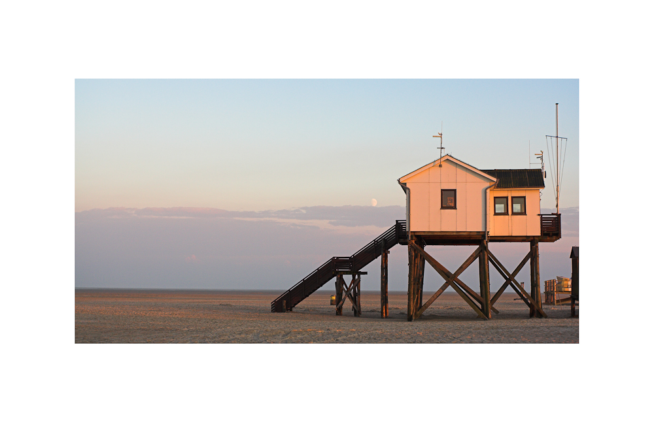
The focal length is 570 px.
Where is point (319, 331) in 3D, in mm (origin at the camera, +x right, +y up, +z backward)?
(-292, -4393, -22188)

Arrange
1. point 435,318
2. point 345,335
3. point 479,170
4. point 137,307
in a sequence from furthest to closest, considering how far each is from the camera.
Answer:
point 137,307, point 435,318, point 479,170, point 345,335

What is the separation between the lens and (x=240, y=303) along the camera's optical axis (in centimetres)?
6012

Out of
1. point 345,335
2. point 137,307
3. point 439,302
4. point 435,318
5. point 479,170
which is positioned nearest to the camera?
point 345,335

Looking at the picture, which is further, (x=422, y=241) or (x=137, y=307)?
(x=137, y=307)

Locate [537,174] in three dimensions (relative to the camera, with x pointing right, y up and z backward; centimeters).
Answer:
(1070, 220, -2908)

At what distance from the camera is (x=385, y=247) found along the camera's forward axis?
104 feet

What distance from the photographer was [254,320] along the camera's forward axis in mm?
28562

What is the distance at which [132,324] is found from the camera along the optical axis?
85.3ft

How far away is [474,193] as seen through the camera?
2717 cm

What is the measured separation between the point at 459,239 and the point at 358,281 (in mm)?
7664

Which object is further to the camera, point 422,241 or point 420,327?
point 422,241

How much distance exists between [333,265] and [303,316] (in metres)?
3.59

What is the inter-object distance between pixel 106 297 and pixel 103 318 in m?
49.8

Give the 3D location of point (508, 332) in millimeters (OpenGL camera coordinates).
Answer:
(6814, -4297, -21453)

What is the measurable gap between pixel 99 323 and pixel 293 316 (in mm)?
10202

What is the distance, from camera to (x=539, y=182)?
28.6 m

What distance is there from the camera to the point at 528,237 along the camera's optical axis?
2906 cm

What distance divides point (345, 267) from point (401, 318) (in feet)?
14.5

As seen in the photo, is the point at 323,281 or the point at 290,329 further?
the point at 323,281

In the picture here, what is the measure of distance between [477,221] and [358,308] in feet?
33.9

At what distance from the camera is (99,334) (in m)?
21.8

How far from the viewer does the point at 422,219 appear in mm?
27422
